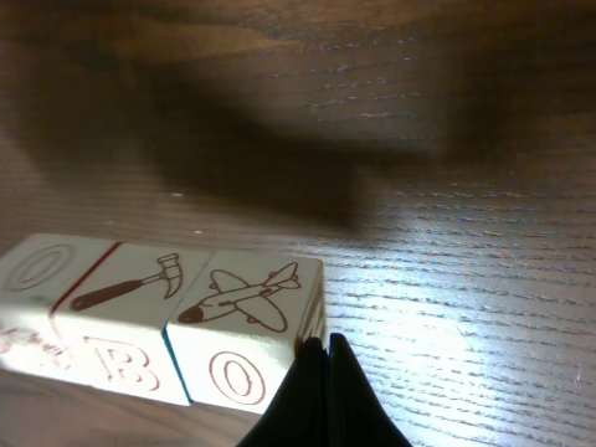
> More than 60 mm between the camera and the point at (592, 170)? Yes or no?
Yes
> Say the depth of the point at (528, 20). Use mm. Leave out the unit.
104
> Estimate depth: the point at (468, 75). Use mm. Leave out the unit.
114
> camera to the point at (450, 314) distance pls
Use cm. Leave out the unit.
13.4
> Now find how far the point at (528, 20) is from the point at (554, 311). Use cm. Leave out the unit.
8.5
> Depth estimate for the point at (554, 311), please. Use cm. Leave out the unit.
12.0
